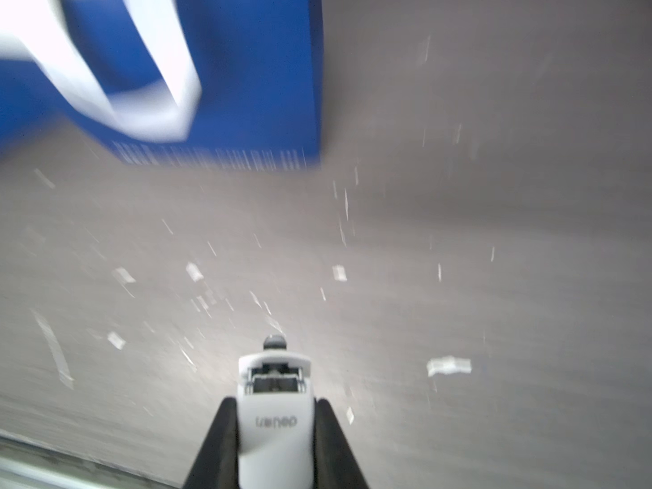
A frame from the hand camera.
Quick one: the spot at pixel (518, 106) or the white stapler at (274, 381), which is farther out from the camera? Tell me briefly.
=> The spot at pixel (518, 106) sits farther back.
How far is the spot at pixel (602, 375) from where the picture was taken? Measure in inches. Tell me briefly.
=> 10.2 inches.
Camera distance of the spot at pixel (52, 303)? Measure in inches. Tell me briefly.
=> The camera is 11.0 inches from the spot at pixel (52, 303).
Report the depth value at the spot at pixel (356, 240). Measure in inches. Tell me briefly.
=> That's 10.6 inches.
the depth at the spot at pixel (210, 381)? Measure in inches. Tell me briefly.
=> The depth is 10.7 inches.
